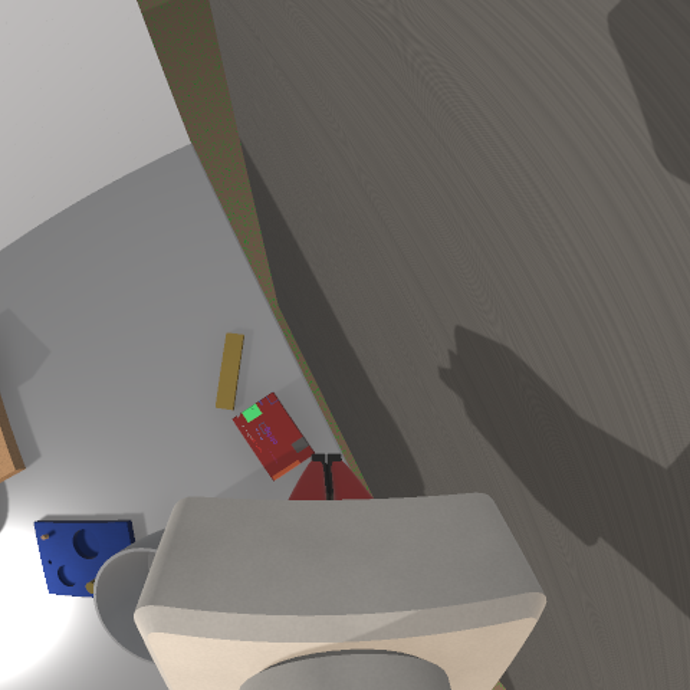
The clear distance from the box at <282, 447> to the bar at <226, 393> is 8 mm.
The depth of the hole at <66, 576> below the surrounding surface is 5 mm.
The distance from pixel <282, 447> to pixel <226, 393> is 76 mm.
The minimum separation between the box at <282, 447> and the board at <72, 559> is 151 mm.
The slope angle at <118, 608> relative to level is 89°.
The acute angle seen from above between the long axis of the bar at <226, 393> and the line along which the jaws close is 83°.
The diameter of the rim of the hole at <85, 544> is 33 mm.
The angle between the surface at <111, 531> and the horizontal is 0°.
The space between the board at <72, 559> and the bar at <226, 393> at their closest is 148 mm.
